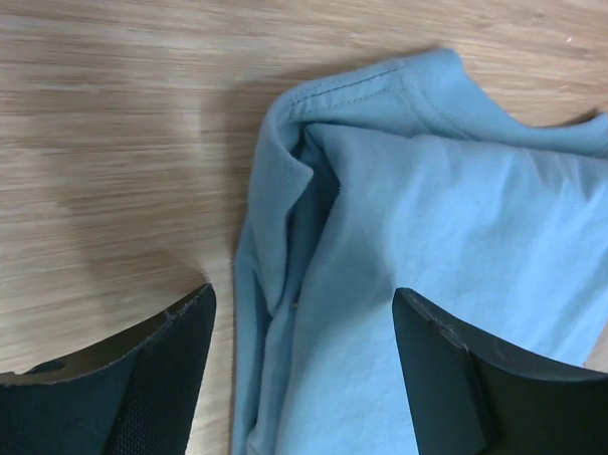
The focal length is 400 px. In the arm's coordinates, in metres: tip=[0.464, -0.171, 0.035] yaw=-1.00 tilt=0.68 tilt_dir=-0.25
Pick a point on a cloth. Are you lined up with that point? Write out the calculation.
Cloth: pixel (395, 180)
Spot straight below the gripper: (305, 291)
Error right in the picture: about 0.033 m
Error up in the picture: about 0.041 m
Picture right, in the arm's axes = (cos(yaw), sin(yaw)) = (cos(-1.00), sin(-1.00)) = (0.540, -0.841)
Picture up, in the arm's axes = (-sin(yaw), cos(yaw)) = (0.841, 0.540)
Move = error right * picture right + error up * picture up = 0.033 * (0.540, -0.841) + 0.041 * (0.841, 0.540) = (0.052, -0.006) m
Goal = tip + move = (0.464, -0.171) + (0.052, -0.006) = (0.516, -0.177) m
Distance to move = sqrt(0.052^2 + (-0.006)^2) = 0.052 m
Lined up (within 0.02 m)? 0.052 >= 0.02, so no
